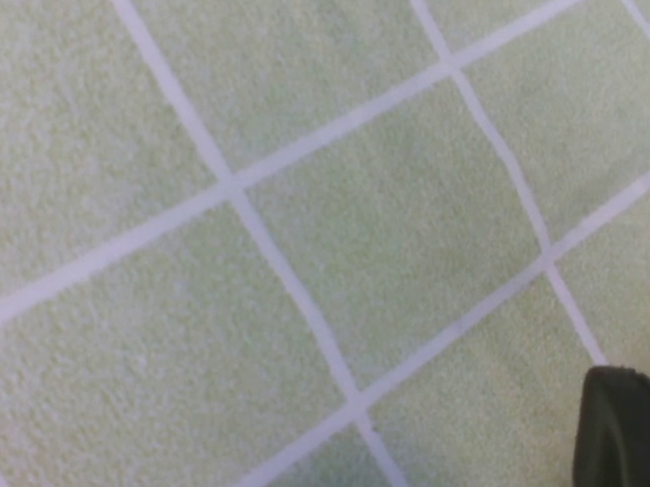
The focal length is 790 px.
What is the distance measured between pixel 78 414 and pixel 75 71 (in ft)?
0.156

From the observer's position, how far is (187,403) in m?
0.112

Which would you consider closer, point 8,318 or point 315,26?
point 8,318

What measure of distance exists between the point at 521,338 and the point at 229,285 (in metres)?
0.056

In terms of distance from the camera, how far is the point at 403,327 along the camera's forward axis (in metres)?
0.130

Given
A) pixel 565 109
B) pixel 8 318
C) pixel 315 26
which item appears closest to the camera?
pixel 8 318

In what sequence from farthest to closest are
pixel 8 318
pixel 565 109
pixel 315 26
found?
pixel 565 109, pixel 315 26, pixel 8 318

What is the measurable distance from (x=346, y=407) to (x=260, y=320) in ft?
0.065

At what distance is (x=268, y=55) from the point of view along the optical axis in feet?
0.417

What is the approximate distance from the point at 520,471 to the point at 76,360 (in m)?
0.078

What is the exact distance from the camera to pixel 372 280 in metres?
0.128

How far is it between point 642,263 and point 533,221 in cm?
2.9

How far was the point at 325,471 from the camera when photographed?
121mm

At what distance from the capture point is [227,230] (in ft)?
0.391

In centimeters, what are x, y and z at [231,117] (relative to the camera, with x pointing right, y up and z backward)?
(-1.4, 1.9, -12.3)

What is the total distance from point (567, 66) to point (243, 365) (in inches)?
3.43

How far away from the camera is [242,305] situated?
118mm

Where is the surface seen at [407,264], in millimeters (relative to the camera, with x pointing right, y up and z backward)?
(14, -4, -131)

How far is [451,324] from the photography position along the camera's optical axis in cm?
13.4

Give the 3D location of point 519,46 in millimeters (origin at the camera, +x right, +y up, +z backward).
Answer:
(36, 37, -149)

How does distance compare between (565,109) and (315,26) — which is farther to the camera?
(565,109)

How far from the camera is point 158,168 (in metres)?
0.116

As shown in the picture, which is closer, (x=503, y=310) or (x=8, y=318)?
(x=8, y=318)
